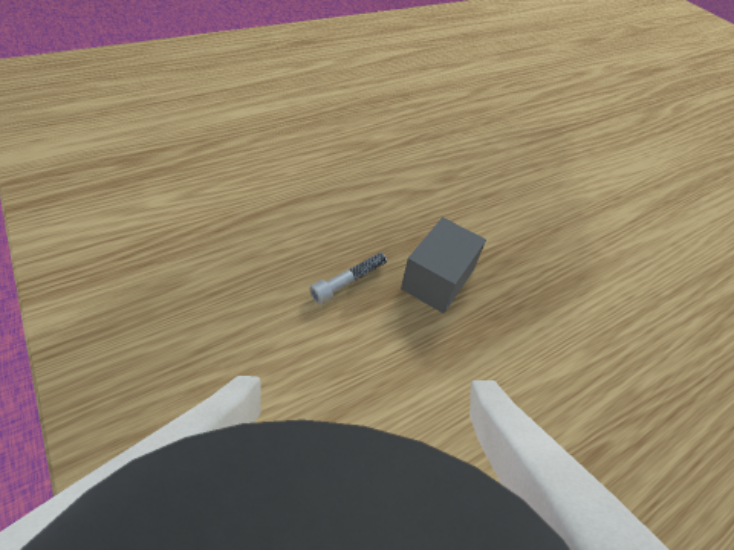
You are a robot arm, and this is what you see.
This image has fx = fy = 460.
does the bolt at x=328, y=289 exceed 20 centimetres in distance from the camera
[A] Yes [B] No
A
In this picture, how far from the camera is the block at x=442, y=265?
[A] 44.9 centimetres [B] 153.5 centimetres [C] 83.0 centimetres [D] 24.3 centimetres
D
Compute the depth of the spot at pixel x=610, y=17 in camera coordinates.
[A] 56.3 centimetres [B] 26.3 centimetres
A
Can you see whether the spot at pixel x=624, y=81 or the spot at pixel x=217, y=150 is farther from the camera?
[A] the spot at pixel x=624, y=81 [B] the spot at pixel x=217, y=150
A
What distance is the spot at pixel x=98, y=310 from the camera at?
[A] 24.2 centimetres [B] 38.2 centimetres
A
